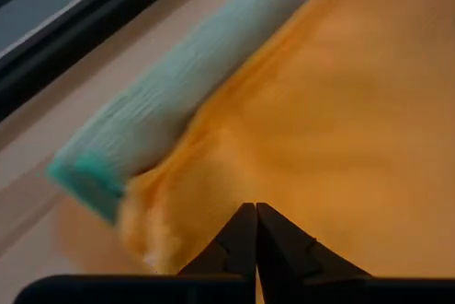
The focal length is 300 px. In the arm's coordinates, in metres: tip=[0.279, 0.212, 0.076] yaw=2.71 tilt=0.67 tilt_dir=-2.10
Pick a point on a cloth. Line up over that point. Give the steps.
Cloth: pixel (358, 132)
Spot straight below the gripper: (244, 236)
Offset right in the picture ≈ 0.068 m
Offset up in the picture ≈ 0.060 m
Picture right, in the arm's axes = (cos(yaw), sin(yaw)) = (cos(2.71), sin(2.71)) = (-0.908, 0.418)
Picture up, in the arm's axes = (-sin(yaw), cos(yaw)) = (-0.418, -0.908)
Move = offset right × picture right + offset up × picture up = 0.068 × (-0.908, 0.418) + 0.060 × (-0.418, -0.908) = (-0.087, -0.026) m
New position = tip + move = (0.279, 0.212) + (-0.087, -0.026) = (0.192, 0.186) m
Length of the move = √((-0.087)² + (-0.026)²) = 0.091 m
Lined up already (within 0.02 m)? 0.091 ≥ 0.02, so no
